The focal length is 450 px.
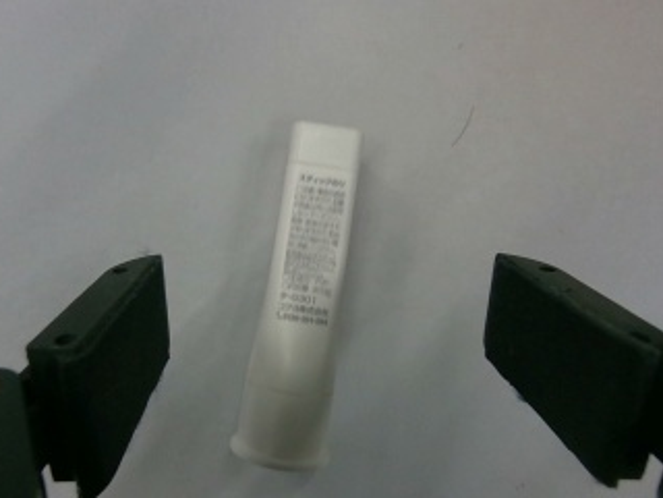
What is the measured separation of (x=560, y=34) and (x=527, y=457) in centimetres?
13.4

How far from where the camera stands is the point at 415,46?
0.146 meters

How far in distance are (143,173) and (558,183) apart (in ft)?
0.425

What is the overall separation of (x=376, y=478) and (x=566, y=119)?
0.417 feet

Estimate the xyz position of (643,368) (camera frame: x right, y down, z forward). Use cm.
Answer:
(4.4, 1.7, 6.8)

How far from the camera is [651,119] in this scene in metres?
0.155

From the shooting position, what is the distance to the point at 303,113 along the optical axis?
0.140 meters

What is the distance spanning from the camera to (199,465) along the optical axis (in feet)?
0.422

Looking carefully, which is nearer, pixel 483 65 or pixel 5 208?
pixel 5 208

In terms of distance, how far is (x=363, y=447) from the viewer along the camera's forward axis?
0.443 ft

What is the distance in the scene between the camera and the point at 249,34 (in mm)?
139

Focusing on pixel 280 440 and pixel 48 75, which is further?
pixel 48 75

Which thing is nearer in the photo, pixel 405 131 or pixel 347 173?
pixel 347 173

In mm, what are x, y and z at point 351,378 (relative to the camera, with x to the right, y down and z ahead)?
(6, 39, 136)

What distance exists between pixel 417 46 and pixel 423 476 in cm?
13.3

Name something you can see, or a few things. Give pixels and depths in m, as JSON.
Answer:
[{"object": "white tube", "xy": [299, 301], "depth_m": 0.115}]

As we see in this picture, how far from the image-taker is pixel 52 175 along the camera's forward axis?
0.421 feet

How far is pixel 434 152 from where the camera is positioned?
14.4 centimetres
